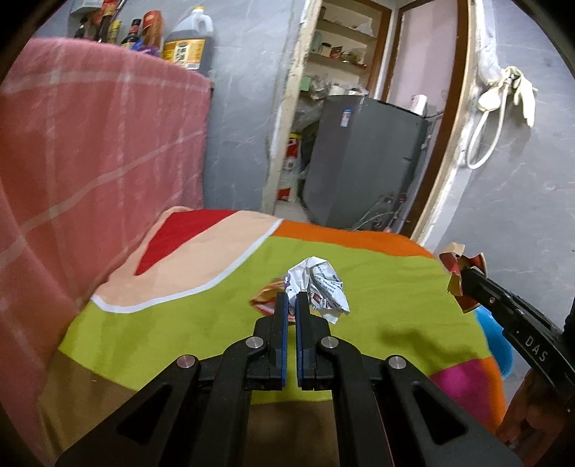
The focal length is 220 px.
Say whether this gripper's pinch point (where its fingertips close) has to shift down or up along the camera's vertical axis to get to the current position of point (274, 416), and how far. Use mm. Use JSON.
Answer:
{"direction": "down", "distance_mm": 85}

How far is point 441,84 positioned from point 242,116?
3.843 feet

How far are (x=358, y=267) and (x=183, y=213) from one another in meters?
0.28

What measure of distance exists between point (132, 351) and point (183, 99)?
39.0cm

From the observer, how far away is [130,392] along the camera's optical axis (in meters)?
0.10

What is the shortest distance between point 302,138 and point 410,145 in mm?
812

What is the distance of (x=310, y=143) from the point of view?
4.974 ft

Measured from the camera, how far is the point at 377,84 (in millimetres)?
1434

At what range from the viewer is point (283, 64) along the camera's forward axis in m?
0.48

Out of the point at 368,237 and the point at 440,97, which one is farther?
the point at 440,97

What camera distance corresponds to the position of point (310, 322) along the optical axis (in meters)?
0.09

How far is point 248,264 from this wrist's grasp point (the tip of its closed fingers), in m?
0.12

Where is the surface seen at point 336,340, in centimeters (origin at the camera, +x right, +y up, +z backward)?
(1.8, -3.8, -7.7)

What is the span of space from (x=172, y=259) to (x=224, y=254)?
0.06m

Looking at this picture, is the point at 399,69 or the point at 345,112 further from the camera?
the point at 399,69

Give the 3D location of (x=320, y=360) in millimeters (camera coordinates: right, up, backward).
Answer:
(11, -43, -72)

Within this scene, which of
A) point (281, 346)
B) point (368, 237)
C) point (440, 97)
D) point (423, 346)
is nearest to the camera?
point (281, 346)

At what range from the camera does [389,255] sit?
0.33 m

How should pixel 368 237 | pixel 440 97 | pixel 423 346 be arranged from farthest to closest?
1. pixel 440 97
2. pixel 368 237
3. pixel 423 346

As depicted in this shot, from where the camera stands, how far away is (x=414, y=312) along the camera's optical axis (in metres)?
0.23

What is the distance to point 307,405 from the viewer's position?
0.13m

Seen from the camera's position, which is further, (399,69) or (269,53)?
(399,69)

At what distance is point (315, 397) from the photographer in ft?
0.44

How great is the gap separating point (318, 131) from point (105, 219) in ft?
4.61

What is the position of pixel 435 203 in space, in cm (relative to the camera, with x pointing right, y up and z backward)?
(64.1, 17.0, -79.8)

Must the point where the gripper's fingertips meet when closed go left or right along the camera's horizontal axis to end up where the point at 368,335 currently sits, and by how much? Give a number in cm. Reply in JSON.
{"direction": "right", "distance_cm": 7.9}

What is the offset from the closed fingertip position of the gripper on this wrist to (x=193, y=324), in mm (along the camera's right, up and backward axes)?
(-79, -34, -31)
